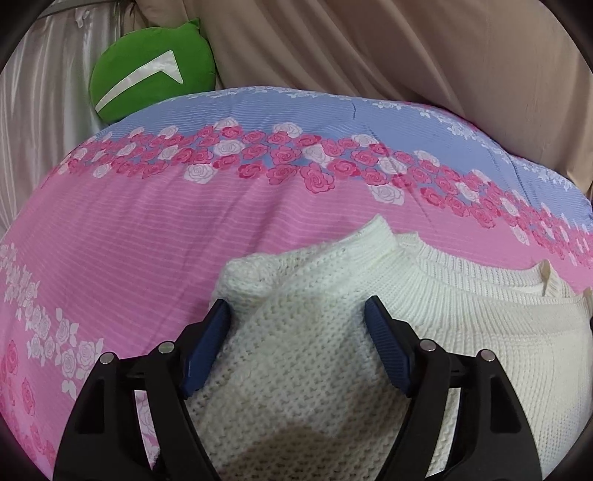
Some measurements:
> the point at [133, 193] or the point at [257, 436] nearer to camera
The point at [257, 436]
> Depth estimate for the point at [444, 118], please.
31.3 cm
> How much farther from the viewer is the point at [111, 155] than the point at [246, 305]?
15.4 cm
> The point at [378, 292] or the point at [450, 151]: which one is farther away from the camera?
The point at [450, 151]
